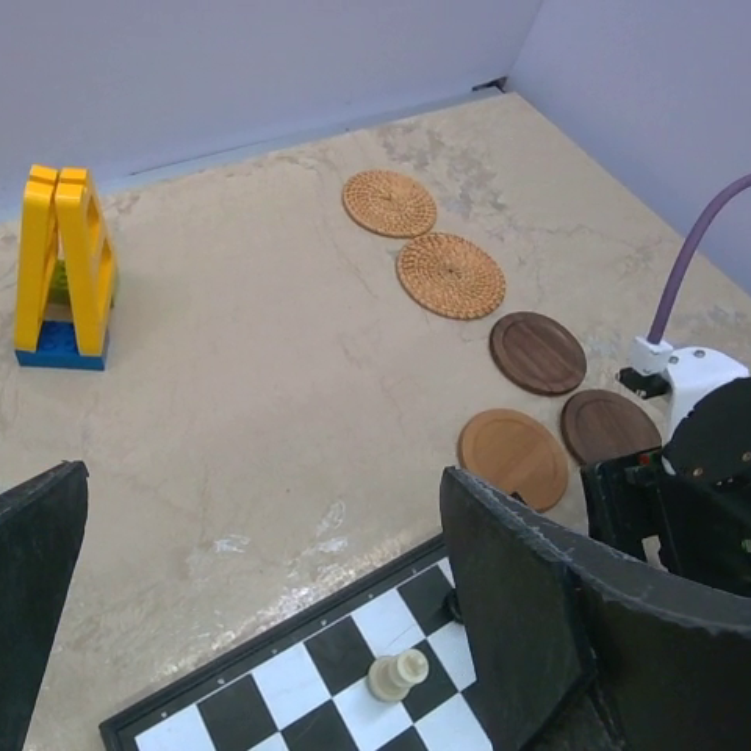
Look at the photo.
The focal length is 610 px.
What is the remaining forward travel for the fingers to reach the light tan round wooden coaster at 503,446? (Unit: metres) Return JSON.
Answer:
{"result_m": 0.206}
how much left or right till im lined up with the light tan round wooden coaster at 503,446
(Unit: metres) Return JSON. Count right as positive.
Answer:
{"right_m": 0.177}
